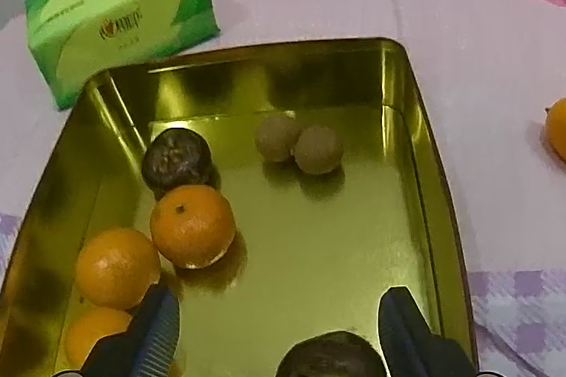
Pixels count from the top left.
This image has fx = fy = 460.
Depth of the round fruit at column 193, row 228 from the viewer?
(a) 8 inches (b) 14 inches (c) 44 inches (d) 25 inches
(a) 8 inches
distance from camera to the green tissue pack?
(a) 17 inches (b) 11 inches
(b) 11 inches
With the gripper opened to 3 inches, will the round fruit at column 193, row 228 fit between the fingers?
(a) Yes (b) No
(a) Yes
